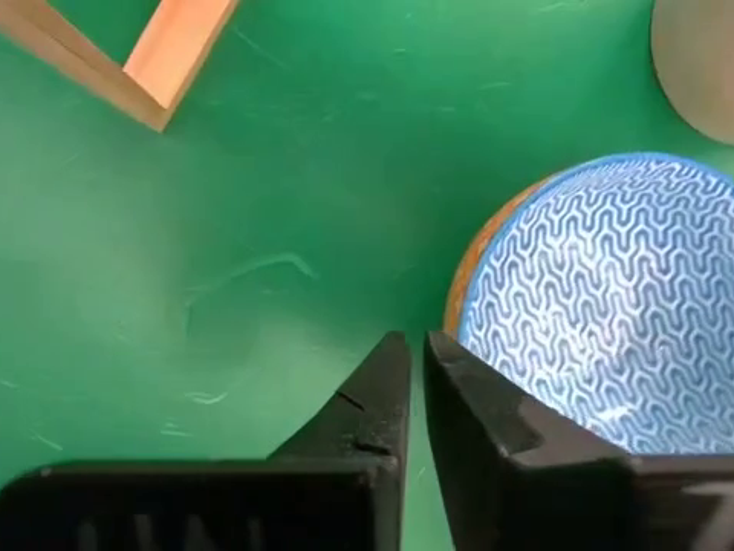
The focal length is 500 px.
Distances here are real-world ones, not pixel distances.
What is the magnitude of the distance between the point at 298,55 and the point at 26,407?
6.54 inches

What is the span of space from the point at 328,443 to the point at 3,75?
0.193 meters

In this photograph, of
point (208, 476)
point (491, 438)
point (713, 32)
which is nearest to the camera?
point (208, 476)

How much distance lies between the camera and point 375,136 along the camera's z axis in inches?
7.54

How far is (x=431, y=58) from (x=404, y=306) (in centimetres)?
9.7

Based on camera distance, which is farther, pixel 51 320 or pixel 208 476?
pixel 51 320

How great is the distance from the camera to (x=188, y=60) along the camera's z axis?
172 mm

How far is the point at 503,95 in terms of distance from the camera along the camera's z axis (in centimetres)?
19.6

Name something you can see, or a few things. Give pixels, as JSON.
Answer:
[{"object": "blue wave-patterned bowl", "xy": [641, 299]}]

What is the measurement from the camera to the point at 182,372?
0.191 m

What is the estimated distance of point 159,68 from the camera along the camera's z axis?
169 millimetres

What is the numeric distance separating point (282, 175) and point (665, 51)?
0.159 m

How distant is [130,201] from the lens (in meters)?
0.185

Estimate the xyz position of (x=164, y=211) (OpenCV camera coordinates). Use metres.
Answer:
(-0.075, -0.024, 0.186)

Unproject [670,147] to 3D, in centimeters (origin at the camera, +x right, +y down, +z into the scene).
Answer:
(12.7, -5.4, 20.3)

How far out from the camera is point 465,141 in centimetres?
19.5

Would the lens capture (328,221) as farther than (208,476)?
Yes

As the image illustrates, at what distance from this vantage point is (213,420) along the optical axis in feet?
0.633
